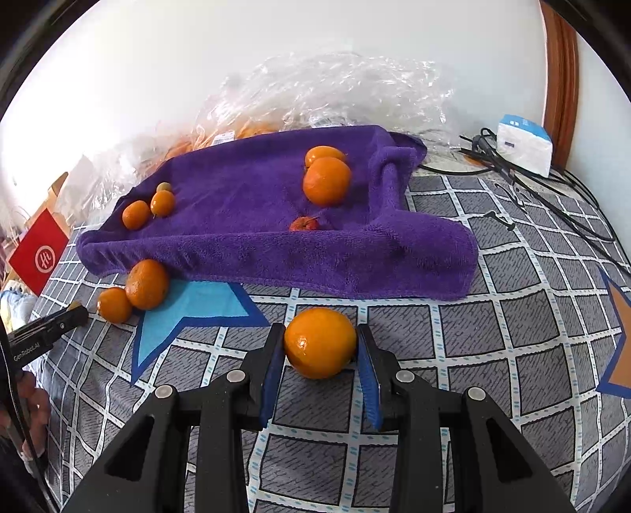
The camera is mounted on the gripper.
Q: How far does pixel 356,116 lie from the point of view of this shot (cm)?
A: 28.8
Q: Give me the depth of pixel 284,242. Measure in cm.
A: 13.4
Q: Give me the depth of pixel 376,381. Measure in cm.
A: 7.4
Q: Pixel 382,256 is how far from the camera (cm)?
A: 12.7
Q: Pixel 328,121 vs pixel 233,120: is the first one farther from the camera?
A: No
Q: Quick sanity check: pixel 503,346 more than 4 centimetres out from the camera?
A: Yes
